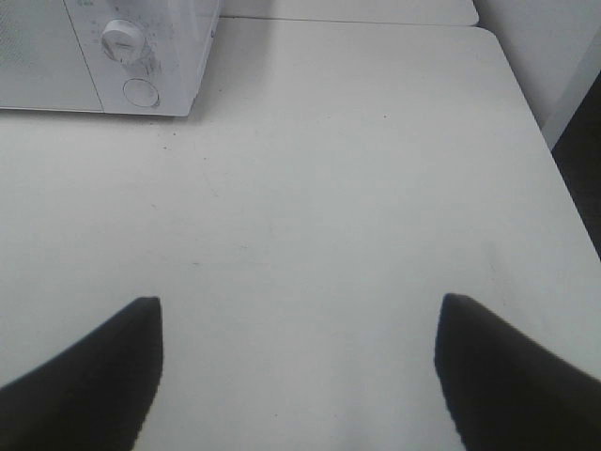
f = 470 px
Question: how to center the jaws on the microwave at (x=104, y=56)? left or right, up or down, how much
(in millimetres) Format: JSON Count right and down as positive.
Answer: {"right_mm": -183, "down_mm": -45}

Question: Depth estimate for the microwave at (x=104, y=56), please. (in millimetres) Format: JSON
Answer: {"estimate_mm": 461}

